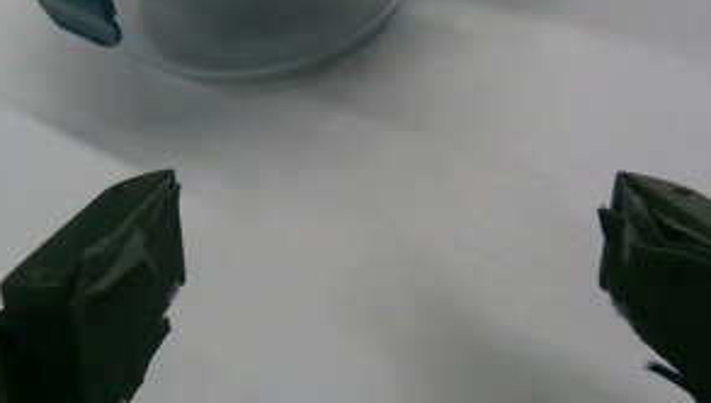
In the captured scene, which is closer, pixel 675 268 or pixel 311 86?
pixel 675 268

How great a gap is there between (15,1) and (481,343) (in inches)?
9.73

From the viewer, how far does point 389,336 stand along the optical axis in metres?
0.14

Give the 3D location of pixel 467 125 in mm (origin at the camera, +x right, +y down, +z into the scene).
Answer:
(37, -25, 173)

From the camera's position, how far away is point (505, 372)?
0.439 ft

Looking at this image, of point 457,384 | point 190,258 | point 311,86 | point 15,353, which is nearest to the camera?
point 15,353

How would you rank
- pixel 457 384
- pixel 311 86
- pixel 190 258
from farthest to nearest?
1. pixel 311 86
2. pixel 190 258
3. pixel 457 384

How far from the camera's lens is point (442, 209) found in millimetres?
158

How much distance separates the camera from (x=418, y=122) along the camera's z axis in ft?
0.57

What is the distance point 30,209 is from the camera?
6.79 inches

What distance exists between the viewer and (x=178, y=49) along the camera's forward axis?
0.626ft

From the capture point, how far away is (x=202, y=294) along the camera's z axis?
15.0 cm

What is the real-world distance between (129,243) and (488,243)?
103mm

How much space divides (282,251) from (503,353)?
66mm

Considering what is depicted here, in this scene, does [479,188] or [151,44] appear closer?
[479,188]

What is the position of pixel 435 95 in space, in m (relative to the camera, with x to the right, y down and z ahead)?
(0.027, -0.036, 0.180)

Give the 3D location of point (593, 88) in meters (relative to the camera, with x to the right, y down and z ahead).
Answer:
(0.080, -0.038, 0.176)

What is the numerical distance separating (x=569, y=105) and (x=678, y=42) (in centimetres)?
5.0

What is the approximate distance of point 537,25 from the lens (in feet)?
0.63

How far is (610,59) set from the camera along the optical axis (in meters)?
0.18

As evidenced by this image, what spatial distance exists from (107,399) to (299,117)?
122mm

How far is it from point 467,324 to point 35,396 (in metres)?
0.10

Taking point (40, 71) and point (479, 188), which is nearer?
point (479, 188)
